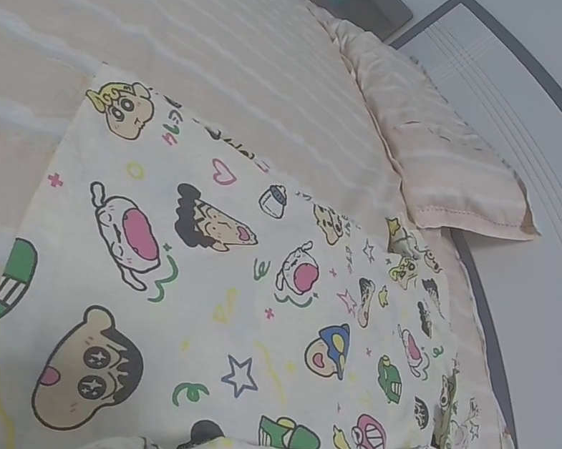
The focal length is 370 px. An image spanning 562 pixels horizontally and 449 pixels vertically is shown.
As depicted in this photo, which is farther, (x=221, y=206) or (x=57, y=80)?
(x=221, y=206)

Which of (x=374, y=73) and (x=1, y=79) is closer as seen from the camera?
(x=1, y=79)

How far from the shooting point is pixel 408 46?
1.362 meters

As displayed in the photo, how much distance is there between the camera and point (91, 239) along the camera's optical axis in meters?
0.151

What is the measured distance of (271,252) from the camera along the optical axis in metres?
0.258

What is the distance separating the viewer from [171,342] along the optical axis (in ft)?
0.526

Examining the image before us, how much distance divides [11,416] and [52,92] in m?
0.172

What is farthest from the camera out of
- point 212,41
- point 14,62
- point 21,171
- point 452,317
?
point 452,317

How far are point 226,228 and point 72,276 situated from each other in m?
0.115

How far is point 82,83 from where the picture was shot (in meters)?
0.199

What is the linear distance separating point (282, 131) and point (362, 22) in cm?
138.8

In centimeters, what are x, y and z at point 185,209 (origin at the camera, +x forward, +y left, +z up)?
(21.3, 5.5, 0.9)

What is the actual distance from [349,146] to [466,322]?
0.452 metres

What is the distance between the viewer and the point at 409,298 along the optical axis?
452 millimetres

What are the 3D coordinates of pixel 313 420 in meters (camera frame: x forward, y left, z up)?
(0.214, -0.026, -0.116)

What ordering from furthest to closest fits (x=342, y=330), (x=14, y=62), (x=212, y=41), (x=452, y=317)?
(x=452, y=317), (x=212, y=41), (x=342, y=330), (x=14, y=62)

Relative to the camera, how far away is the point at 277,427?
192mm

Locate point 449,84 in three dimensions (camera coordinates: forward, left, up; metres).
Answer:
(1.196, -0.554, 0.440)

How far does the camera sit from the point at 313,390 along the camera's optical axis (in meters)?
0.229

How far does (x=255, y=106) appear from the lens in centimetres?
37.9

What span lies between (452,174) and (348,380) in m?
0.596

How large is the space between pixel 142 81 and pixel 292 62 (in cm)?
40.9
